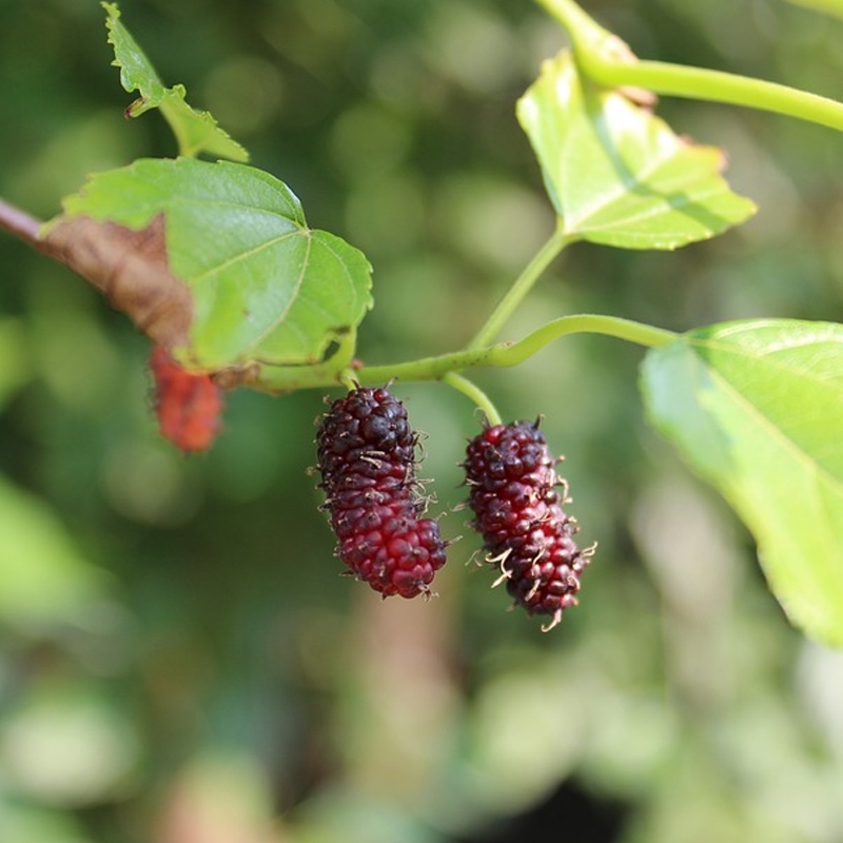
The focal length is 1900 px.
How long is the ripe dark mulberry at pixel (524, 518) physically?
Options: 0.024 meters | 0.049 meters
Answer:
0.024 meters
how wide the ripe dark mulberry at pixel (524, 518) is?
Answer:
0.011 meters
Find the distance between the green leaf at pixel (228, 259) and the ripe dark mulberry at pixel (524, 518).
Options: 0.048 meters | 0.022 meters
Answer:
0.048 meters
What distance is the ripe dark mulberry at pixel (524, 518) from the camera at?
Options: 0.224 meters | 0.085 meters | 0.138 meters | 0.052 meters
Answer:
0.224 meters
